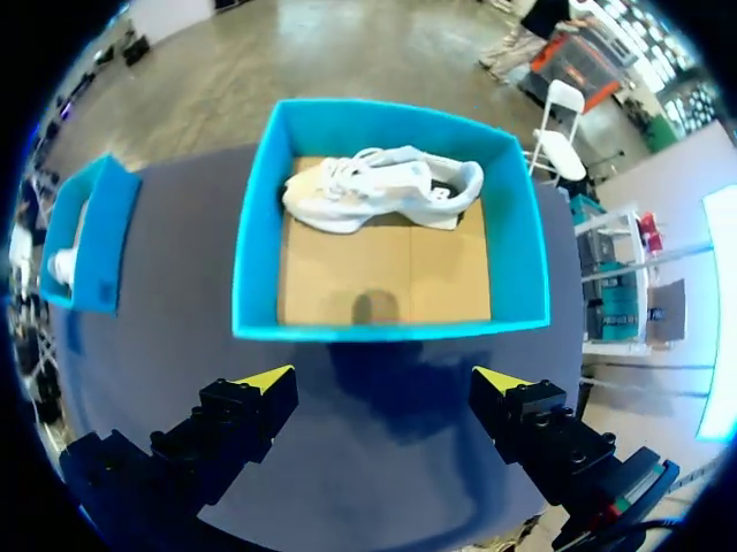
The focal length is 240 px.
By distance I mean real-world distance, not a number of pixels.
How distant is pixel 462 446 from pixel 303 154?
60.3cm

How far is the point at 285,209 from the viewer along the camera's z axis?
0.355m

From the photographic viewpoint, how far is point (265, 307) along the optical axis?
0.925ft

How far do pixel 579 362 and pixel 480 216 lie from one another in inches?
17.70

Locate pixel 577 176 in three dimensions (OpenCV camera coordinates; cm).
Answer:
(118.7, -65.5, 103.1)

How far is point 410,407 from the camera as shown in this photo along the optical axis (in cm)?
35.6

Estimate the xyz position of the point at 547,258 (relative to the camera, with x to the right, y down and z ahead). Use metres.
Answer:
(0.361, -0.055, 0.449)

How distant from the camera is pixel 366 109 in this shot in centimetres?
27.1

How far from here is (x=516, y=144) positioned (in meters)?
0.302

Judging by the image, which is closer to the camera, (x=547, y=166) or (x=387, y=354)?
(x=387, y=354)

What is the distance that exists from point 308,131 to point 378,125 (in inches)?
4.27

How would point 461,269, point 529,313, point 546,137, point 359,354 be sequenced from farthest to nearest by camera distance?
point 546,137 > point 461,269 > point 359,354 > point 529,313

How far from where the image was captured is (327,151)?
0.363 meters

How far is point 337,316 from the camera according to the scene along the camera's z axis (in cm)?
35.0

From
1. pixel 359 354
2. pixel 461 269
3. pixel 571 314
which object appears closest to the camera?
pixel 359 354

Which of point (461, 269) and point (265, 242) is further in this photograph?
point (461, 269)

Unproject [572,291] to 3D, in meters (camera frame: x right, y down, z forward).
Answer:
(0.452, 0.021, 0.454)

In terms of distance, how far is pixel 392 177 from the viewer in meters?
0.287

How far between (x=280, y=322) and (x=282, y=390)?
0.263 m

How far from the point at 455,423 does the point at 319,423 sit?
9.16 inches

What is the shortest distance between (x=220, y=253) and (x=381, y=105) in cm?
33.7

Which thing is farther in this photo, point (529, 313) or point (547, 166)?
point (547, 166)

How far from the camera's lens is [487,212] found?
407 mm
